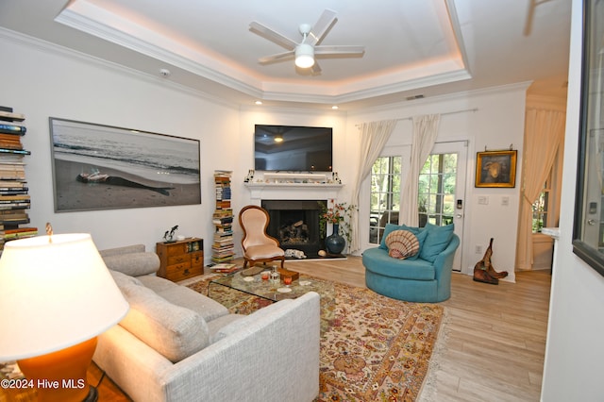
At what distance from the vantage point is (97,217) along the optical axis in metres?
3.27

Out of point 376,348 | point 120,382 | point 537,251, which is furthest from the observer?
point 537,251

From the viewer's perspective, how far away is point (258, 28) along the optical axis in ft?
7.73

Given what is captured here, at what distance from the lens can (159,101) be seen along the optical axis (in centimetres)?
385

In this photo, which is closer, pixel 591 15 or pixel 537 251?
pixel 591 15

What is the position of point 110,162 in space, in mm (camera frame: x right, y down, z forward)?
(-2417, -483, 3379)

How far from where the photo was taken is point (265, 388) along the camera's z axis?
1.25m

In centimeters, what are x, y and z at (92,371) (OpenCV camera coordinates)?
(-97, 79, 124)

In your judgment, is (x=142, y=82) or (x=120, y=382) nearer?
(x=120, y=382)

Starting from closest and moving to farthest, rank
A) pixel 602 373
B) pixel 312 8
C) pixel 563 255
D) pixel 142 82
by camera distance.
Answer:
pixel 602 373 → pixel 563 255 → pixel 312 8 → pixel 142 82

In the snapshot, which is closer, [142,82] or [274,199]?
[142,82]

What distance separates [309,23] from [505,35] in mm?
2032

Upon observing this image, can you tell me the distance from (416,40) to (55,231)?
4721 mm

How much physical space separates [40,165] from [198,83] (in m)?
2.16

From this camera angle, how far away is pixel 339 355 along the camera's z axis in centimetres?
215

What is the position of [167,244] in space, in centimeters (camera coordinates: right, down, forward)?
(-183, 60, 364)

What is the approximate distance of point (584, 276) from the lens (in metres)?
1.09

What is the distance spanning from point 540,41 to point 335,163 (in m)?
3.26

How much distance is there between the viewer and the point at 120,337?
1.19 m

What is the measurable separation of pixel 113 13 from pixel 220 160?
237 cm

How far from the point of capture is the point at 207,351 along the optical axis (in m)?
1.05

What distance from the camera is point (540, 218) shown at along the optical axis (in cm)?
457

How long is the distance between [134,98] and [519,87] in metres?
5.37
